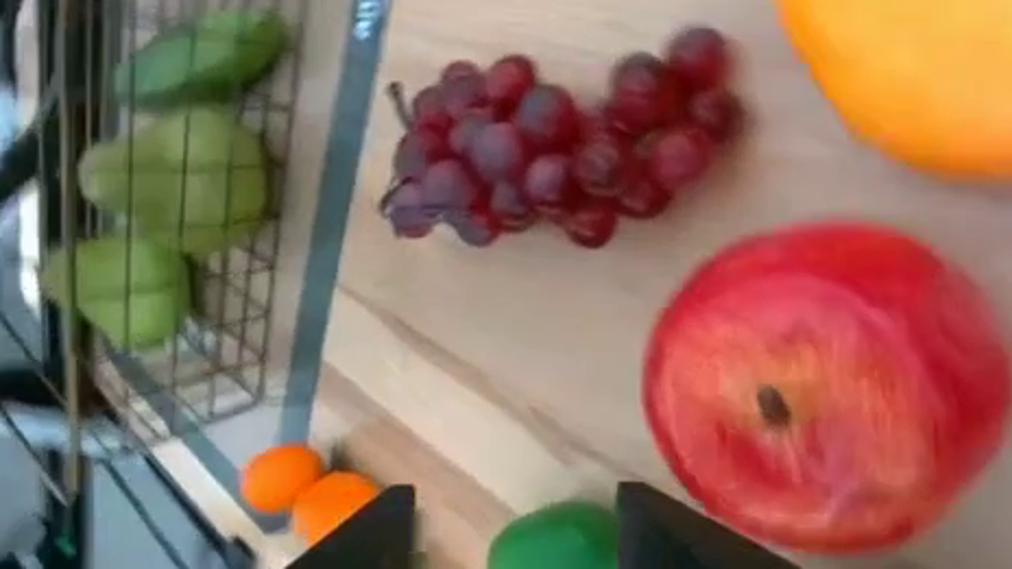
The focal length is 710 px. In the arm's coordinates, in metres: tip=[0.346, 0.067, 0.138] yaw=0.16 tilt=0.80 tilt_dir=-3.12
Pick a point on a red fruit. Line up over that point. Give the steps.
Red fruit: pixel (696, 51)
Where the gripper would land: (722, 414)
Offset right in the picture ≈ -0.044 m
Offset up in the picture ≈ 0.088 m
Picture right, in the arm's axes = (cos(yaw), sin(yaw)) = (cos(0.16), sin(0.16)) = (0.987, 0.159)
Picture up, in the arm's axes = (-sin(yaw), cos(yaw)) = (-0.159, 0.987)
Move = offset right × picture right + offset up × picture up = -0.044 × (0.987, 0.159) + 0.088 × (-0.159, 0.987) = (-0.057, 0.080) m
New position = tip + move = (0.346, 0.067) + (-0.057, 0.080) = (0.289, 0.147) m
Distance to move = √((-0.057)² + 0.080²) = 0.098 m
Lined up to begin with (within 0.02 m)? 0.098 ≥ 0.02, so no
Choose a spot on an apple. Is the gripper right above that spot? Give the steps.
Apple: pixel (827, 382)
Where the gripper would land: (722, 414)
Offset right in the picture ≈ 0.020 m
Offset up in the picture ≈ 0.011 m
Picture right, in the arm's axes = (cos(yaw), sin(yaw)) = (cos(0.16), sin(0.16)) = (0.987, 0.159)
Picture up, in the arm's axes = (-sin(yaw), cos(yaw)) = (-0.159, 0.987)
Move = offset right × picture right + offset up × picture up = 0.020 × (0.987, 0.159) + 0.011 × (-0.159, 0.987) = (0.018, 0.014) m
New position = tip + move = (0.346, 0.067) + (0.018, 0.014) = (0.364, 0.081) m
Distance to move = √(0.018² + 0.014²) = 0.023 m
Lined up (within 0.02 m)? 0.023 ≥ 0.02, so no
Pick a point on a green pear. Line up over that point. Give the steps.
Green pear: pixel (177, 175)
Where the gripper would land: (722, 414)
Offset right in the picture ≈ -0.288 m
Offset up in the picture ≈ 0.058 m
Picture right, in the arm's axes = (cos(yaw), sin(yaw)) = (cos(0.16), sin(0.16)) = (0.987, 0.159)
Picture up, in the arm's axes = (-sin(yaw), cos(yaw)) = (-0.159, 0.987)
Move = offset right × picture right + offset up × picture up = -0.288 × (0.987, 0.159) + 0.058 × (-0.159, 0.987) = (-0.293, 0.011) m
New position = tip + move = (0.346, 0.067) + (-0.293, 0.011) = (0.053, 0.078) m
Distance to move = √((-0.293)² + 0.011²) = 0.293 m
Lined up to begin with (within 0.02 m)? 0.293 ≥ 0.02, so no
